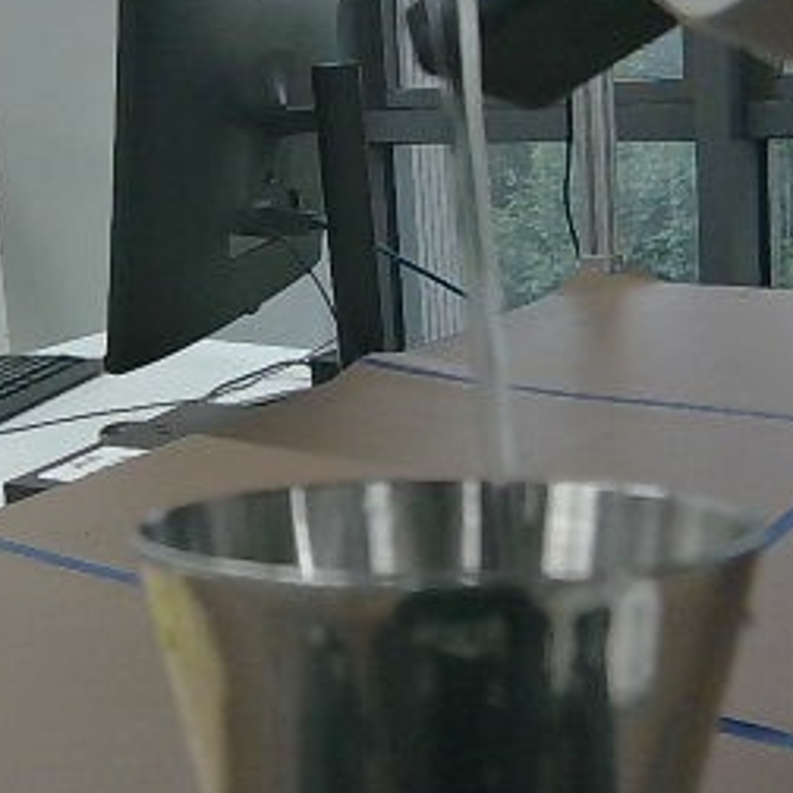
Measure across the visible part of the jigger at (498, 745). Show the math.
Physical size ≈ 7.6 cm
Endpoints: (190, 745), (706, 745)
Size in the image = 706 - 190 = 516 px
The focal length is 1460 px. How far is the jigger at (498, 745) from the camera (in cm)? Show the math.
Distance = focal length · physical size / size in the image = 1460 · 7.6 / 516 = 21.5 cm
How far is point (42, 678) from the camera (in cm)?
61.6
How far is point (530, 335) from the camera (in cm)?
121.3
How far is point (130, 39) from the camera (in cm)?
97.9
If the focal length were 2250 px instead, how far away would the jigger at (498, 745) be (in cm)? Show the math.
Distance = focal length · physical size / size in the image = 2250 · 7.6 / 516 = 33.1 cm
